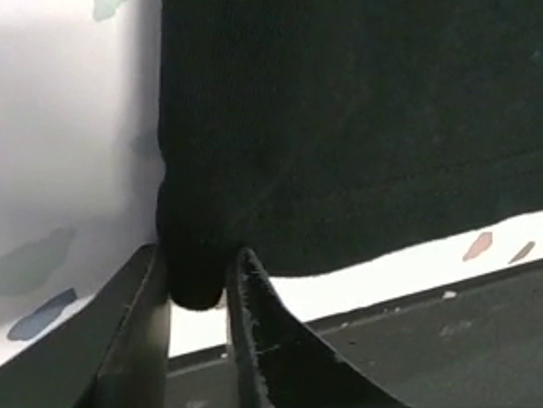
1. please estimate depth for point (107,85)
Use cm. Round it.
12
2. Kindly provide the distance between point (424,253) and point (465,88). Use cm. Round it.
5
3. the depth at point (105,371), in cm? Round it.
9
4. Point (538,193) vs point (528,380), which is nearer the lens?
point (538,193)
